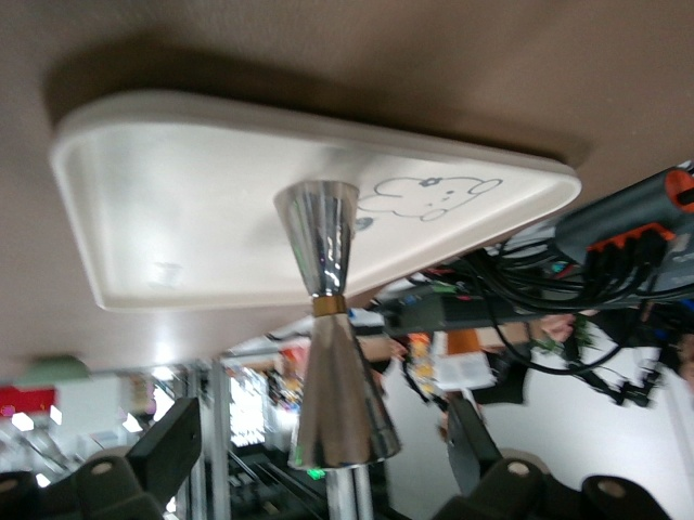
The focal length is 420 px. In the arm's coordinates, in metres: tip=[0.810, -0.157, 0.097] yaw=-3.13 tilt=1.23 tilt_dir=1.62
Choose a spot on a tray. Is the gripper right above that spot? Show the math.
Tray: pixel (162, 194)
Going straight down, the gripper lands at: (304, 261)
Offset right in the image ≈ -0.054 m
Offset up in the image ≈ 0.014 m
Image right, in the arm's axes = (cos(yaw), sin(yaw)) = (cos(-3.13), sin(-3.13)) = (-1.000, -0.012)
Image up, in the arm's axes = (-sin(yaw), cos(yaw)) = (0.012, -1.000)
Move = offset right · image right + offset up · image up = -0.054 · (-1.000, -0.012) + 0.014 · (0.012, -1.000) = (0.054, -0.013) m
Target = tip + move = (0.810, -0.157) + (0.054, -0.013) = (0.864, -0.170) m
Distance to move = √(0.054² + (-0.013)²) = 0.056 m
Lined up (within 0.02 m)? 0.056 ≥ 0.02, so no
